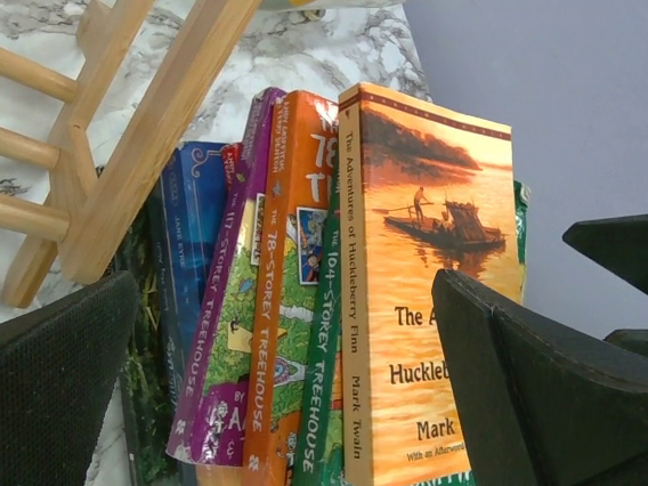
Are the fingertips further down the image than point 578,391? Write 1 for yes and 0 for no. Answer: 0
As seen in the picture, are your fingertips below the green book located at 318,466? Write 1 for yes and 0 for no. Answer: 0
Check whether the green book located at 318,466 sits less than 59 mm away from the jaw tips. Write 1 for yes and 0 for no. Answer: 0
